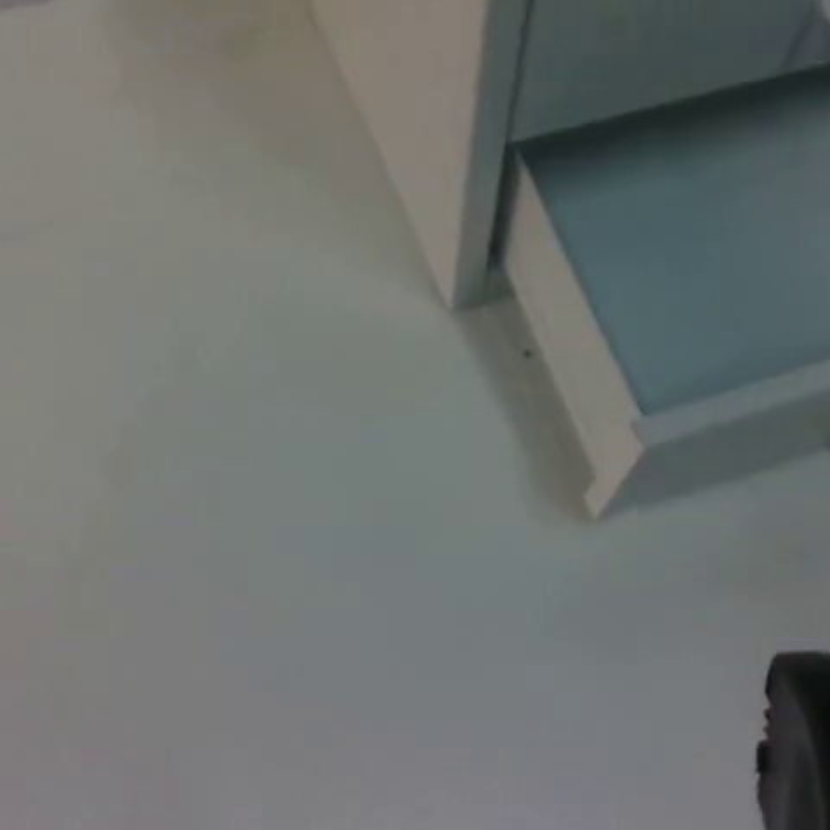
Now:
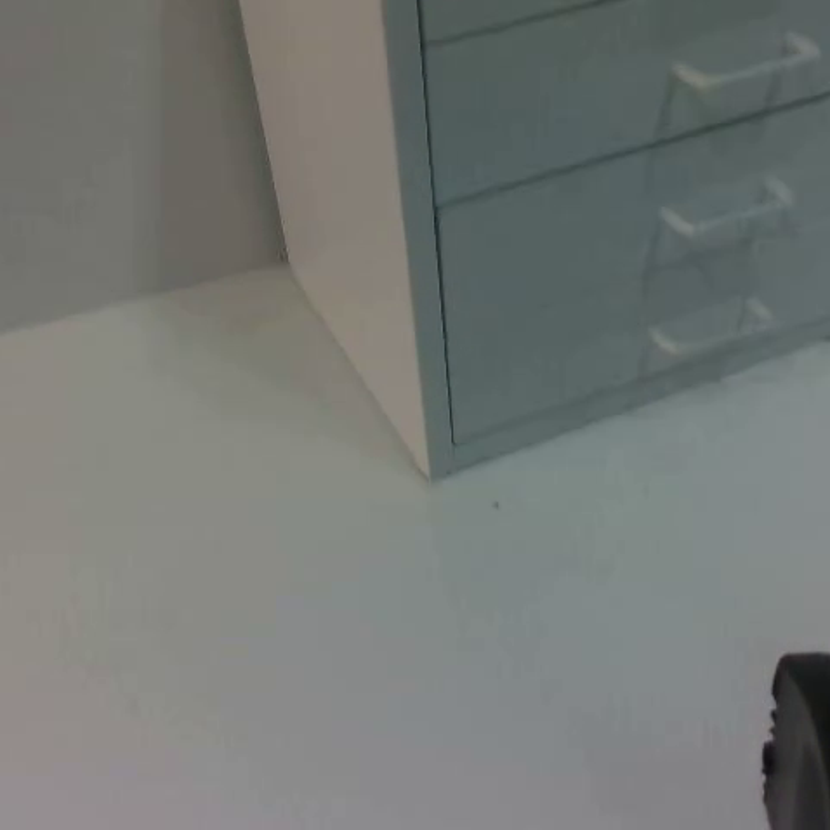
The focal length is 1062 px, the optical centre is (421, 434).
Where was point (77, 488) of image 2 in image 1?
[12, 266]
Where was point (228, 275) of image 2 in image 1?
out of view
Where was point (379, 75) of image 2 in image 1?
out of view
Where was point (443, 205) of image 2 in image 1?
out of view
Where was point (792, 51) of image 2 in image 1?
out of view
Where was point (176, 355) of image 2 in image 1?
[136, 85]
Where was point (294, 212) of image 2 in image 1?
out of view
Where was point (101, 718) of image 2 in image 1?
[46, 584]
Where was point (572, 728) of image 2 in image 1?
[599, 649]
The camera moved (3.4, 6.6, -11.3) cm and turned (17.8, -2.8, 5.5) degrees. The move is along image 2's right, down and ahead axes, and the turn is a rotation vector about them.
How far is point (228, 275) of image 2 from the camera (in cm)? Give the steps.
Match in image 1: out of view, so can't triangulate
Depth ≈ 78.3 cm
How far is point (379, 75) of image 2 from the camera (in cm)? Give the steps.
Match in image 1: out of view, so can't triangulate
Depth ≈ 44.6 cm
